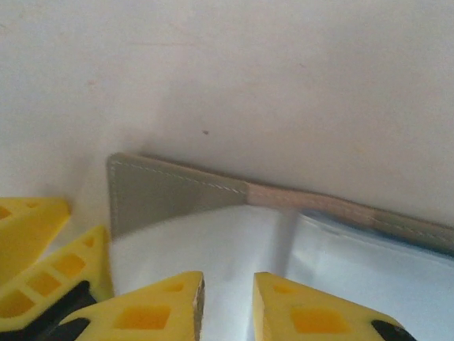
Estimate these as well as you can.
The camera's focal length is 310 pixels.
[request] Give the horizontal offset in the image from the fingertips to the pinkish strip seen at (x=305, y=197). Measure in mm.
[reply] right: 27 mm
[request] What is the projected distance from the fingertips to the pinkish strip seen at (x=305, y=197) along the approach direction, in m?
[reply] 0.027 m
